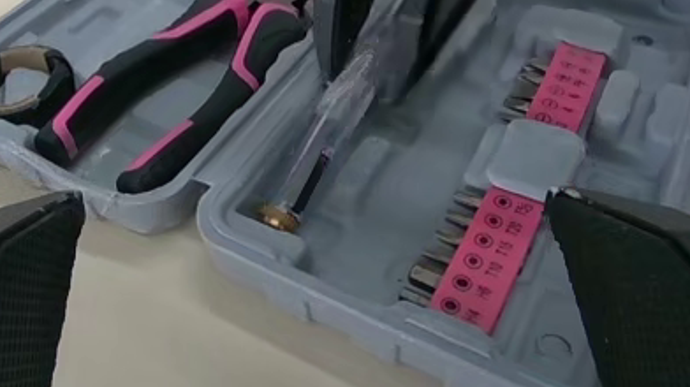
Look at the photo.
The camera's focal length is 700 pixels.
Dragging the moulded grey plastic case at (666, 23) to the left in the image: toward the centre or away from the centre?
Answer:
toward the centre
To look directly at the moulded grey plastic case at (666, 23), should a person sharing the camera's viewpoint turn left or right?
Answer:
right
